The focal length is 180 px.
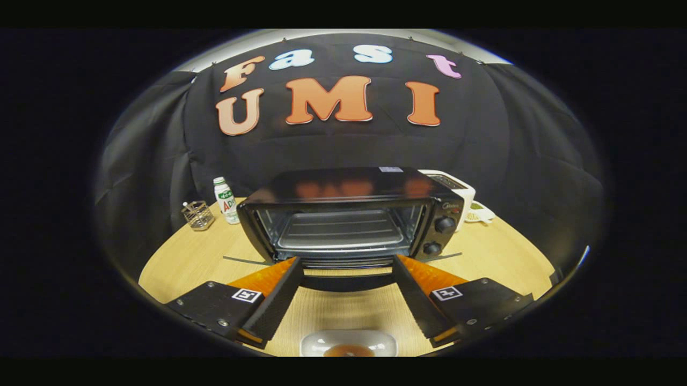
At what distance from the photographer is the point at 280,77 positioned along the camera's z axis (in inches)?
26.30

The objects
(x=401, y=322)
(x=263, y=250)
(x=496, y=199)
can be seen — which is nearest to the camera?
(x=401, y=322)

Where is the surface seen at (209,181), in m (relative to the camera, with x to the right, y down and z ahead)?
(-0.947, -0.147, 0.918)

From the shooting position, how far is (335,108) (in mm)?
768

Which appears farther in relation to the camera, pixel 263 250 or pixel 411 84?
pixel 411 84

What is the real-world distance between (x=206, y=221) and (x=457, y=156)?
1285mm

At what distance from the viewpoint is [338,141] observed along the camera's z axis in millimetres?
853

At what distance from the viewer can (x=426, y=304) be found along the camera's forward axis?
0.242ft

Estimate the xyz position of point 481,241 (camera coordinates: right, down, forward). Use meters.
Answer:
(0.373, 0.132, 0.370)

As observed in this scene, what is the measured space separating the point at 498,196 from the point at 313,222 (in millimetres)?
1361

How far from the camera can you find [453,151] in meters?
0.858

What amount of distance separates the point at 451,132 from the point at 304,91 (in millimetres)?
844

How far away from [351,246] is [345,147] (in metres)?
0.697

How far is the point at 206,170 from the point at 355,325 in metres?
1.275

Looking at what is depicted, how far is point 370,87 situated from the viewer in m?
0.713

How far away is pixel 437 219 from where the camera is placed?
246 millimetres

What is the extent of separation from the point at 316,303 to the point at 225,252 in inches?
11.70

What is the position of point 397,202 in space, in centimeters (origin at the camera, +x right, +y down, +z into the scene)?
(7.0, 0.4, 24.1)

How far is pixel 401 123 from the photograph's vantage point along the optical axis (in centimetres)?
79.9

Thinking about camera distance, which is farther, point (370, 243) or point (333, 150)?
point (333, 150)

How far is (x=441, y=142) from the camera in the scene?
32.91 inches

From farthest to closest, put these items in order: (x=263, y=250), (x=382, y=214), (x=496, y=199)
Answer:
(x=496, y=199)
(x=382, y=214)
(x=263, y=250)

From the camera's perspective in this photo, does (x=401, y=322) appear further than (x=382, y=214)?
No
